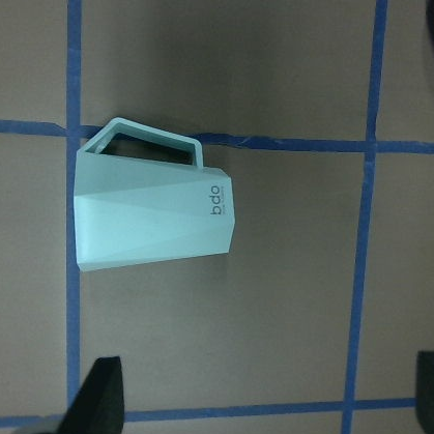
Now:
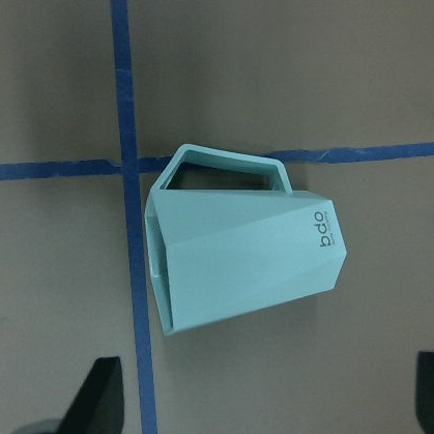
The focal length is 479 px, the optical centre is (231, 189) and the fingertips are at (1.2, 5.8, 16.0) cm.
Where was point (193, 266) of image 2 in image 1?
[95, 214]
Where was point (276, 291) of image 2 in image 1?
[168, 246]
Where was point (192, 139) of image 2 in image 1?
[128, 114]
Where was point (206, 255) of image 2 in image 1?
[107, 207]
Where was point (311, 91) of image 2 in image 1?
[238, 84]
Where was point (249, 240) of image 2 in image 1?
[147, 201]
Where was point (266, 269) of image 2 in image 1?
[160, 226]
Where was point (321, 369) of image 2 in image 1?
[227, 321]
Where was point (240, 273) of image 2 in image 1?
[136, 226]
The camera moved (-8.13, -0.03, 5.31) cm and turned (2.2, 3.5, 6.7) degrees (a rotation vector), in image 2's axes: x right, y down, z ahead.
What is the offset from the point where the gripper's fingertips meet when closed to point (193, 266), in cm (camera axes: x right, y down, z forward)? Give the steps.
Same point in image 1: (95, 214)
Lens distortion: small
With the camera's turn undone = (95, 214) rotated by (-2.2, -3.5, -6.7) degrees = (67, 251)
Disparity in x = 67 - 193 = -126 px
Pixels from centre = 67 - 231 = -164 px
Depth = (focal length * move right - pixels from centre * move ahead) / disparity = (479 * (-8.13) - (-164) * 5.31) / (-126) = (-3894.27 - (-870.84)) / (-126) = -3023.43 / (-126) = 24.0 cm
Right of the camera = (x - centre x) * depth / focal length = (193 - 231) * 24.0 / 479 = -1.9 cm
Down from the camera = (y - centre y) * depth / focal length = (266 - 189) * 24.0 / 479 = 3.9 cm
Offset = (right, down, depth) - fingertips = (-1.9, 3.9, 24.0) - (1.2, 5.8, 16.0) = (-3.1, -1.9, 8.0) cm
Between the fingers? no
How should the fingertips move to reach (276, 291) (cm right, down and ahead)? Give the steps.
Same point in image 1: (168, 246)
Lens distortion: small
With the camera's turn undone = (168, 246) rotated by (-2.2, -3.5, -6.7) degrees = (146, 274)
Disparity in x = 146 - 276 = -130 px
Pixels from centre = 146 - 231 = -85 px
Depth = (focal length * move right - pixels from centre * move ahead) / disparity = (479 * (-8.13) - (-85) * 5.31) / (-130) = (-3894.27 - (-451.35)) / (-130) = -3442.92 / (-130) = 26.5 cm
Right of the camera = (x - centre x) * depth / focal length = (276 - 231) * 26.5 / 479 = 2.5 cm
Down from the camera = (y - centre y) * depth / focal length = (291 - 189) * 26.5 / 479 = 5.6 cm
Offset = (right, down, depth) - fingertips = (2.5, 5.6, 26.5) - (1.2, 5.8, 16.0) = (1.3, -0.2, 10.5) cm
Between the fingers? no
